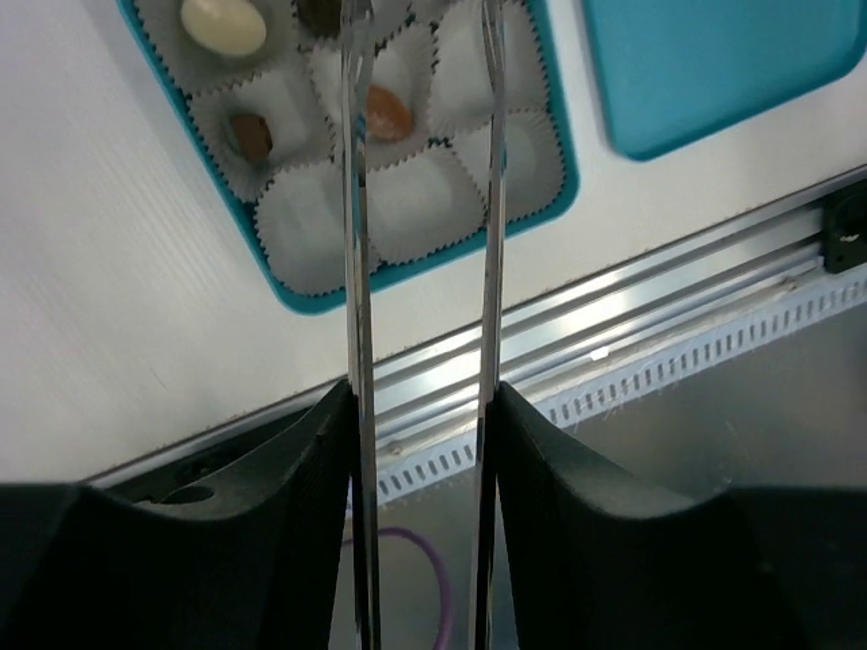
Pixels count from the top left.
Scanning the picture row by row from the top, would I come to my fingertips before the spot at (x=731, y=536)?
yes
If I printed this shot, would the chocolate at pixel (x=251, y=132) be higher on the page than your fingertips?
yes
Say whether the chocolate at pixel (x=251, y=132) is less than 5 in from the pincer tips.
no
